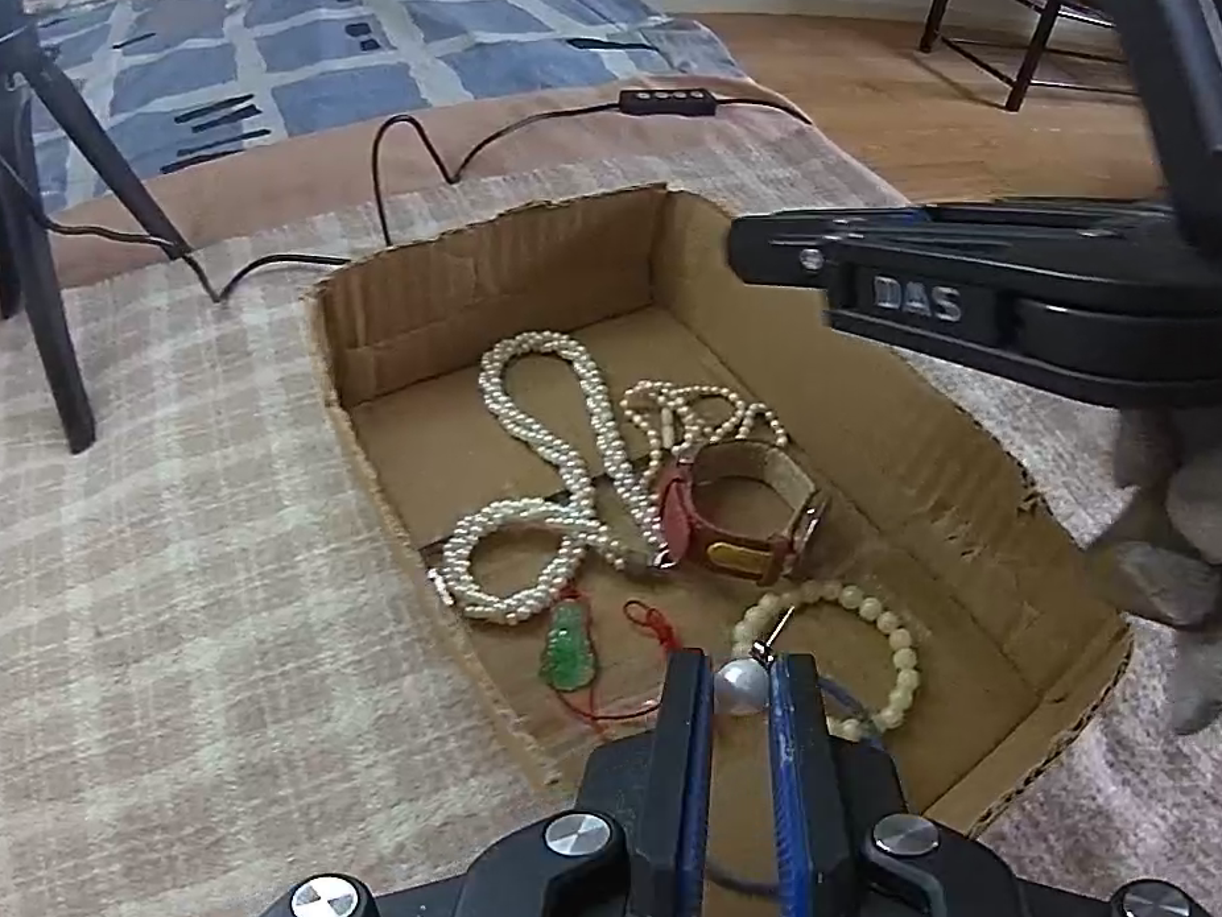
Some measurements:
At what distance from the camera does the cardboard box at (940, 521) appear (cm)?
28.7
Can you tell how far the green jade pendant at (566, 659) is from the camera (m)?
0.242
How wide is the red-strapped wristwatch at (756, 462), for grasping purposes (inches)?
2.0
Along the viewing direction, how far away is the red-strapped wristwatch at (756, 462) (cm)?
30.6
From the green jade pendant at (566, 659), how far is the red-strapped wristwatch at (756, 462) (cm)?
10.7
